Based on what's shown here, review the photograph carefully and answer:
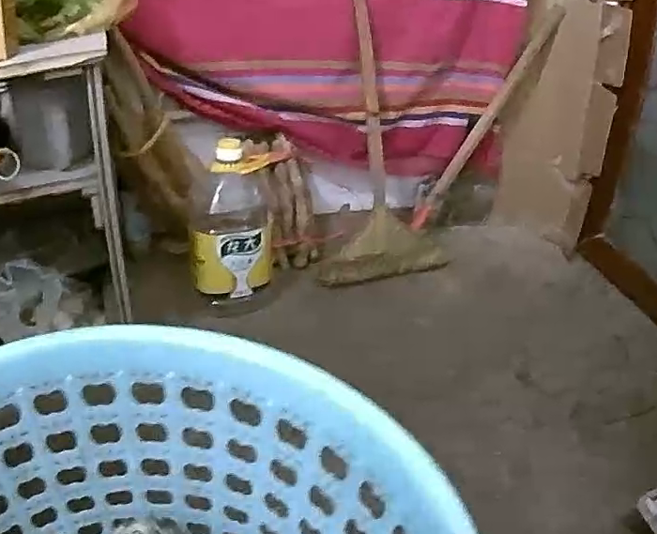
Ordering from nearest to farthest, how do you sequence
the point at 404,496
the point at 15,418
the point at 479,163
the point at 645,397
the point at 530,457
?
the point at 404,496, the point at 15,418, the point at 530,457, the point at 645,397, the point at 479,163

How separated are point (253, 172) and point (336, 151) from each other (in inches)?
13.41

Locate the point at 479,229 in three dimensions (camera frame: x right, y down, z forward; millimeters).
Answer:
(411, -113, 1557)

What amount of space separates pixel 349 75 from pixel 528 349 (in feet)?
2.299

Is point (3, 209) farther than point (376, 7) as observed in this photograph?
No

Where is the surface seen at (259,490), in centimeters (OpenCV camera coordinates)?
(-3.3, 10.7, 26.3)

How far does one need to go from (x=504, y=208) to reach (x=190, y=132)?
2.885ft

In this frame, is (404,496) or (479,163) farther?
(479,163)

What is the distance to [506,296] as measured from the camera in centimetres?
129.7

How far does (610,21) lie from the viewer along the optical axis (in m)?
1.256

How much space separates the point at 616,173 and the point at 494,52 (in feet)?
1.392

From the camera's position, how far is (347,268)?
1258 mm

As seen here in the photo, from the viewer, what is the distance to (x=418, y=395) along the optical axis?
0.981 m

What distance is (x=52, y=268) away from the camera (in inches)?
38.58

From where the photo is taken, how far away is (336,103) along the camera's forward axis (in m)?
1.277

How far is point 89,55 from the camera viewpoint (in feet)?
2.214

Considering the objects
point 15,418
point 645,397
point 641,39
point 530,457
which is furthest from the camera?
point 641,39

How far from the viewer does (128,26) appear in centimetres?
104.2

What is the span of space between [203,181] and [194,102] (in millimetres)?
227

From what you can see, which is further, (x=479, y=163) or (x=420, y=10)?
(x=479, y=163)

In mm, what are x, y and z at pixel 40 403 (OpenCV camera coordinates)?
(-131, 58, 236)

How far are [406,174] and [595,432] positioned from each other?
0.755 m

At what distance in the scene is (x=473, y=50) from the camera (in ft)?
4.411
